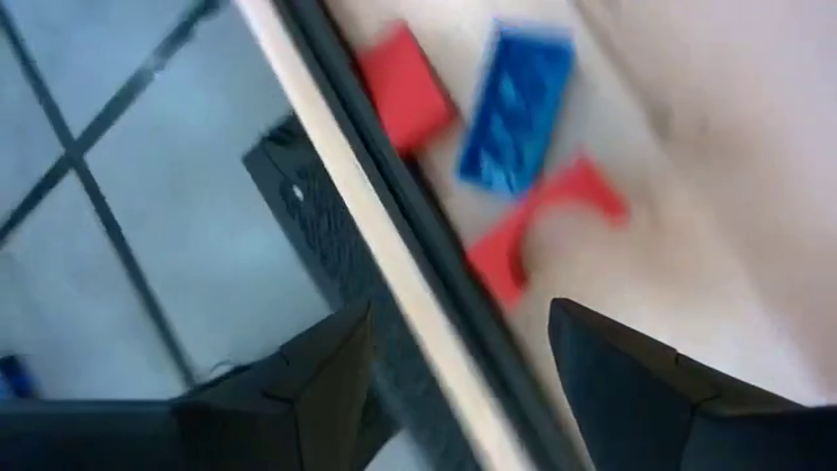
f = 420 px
The Euclidean distance from the gripper fingertips to the blue block @ (530,69) is 10.9 centimetres.
Ignoring sideways offset, the red block @ (411,102) is ahead of the fingertips along the tool axis by 10.0 centimetres.
Centering the tool tip on the red block @ (411,102) calls for a sideways translation of 1.5 centimetres to the left.
In the eye-in-hand camera, the up/down gap between the gripper's aim and the red block @ (411,102) is 4.8 centimetres up.
